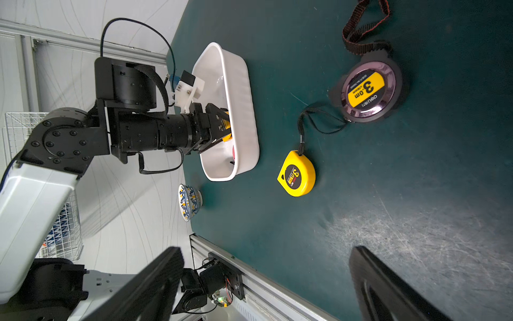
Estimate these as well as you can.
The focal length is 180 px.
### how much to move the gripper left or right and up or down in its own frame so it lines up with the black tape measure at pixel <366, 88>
10.0 cm to the right and 6.4 cm up.

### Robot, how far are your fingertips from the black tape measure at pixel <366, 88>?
About 17.2 cm.

